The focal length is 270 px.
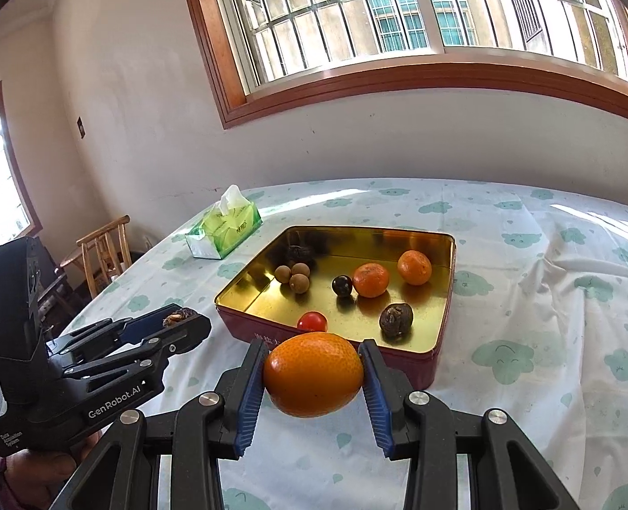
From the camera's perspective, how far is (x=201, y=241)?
48.2 centimetres

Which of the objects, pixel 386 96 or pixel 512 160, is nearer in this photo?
pixel 512 160

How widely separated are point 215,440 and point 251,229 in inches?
19.67

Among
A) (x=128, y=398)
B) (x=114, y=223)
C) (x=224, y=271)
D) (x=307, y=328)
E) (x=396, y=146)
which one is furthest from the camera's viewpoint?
(x=114, y=223)

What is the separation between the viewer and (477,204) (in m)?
0.447

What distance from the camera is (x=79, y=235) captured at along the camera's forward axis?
202.7cm

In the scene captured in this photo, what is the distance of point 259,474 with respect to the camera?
0.528 feet

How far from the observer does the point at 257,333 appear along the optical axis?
0.863 feet

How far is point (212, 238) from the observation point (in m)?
0.466

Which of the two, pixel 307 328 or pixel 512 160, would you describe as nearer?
pixel 307 328

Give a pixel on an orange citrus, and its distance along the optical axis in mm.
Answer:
(313, 375), 92 mm

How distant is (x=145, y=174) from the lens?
1.402 metres

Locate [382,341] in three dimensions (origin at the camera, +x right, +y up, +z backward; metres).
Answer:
(0.068, -0.085, -0.254)

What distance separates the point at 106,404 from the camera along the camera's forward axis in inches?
3.44

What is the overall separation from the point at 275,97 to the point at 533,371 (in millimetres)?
907

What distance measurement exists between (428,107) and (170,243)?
2.442 feet

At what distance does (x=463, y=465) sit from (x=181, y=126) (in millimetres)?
1359

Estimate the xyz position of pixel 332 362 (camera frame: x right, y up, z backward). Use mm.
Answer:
(7, -39, -95)
